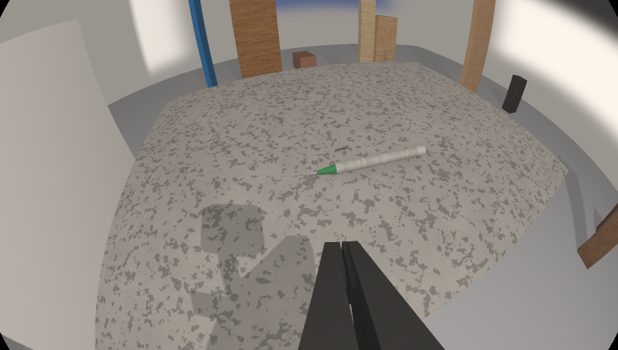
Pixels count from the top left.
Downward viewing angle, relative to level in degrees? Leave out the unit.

44

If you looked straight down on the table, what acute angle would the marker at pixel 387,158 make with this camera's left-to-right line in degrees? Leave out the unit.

14

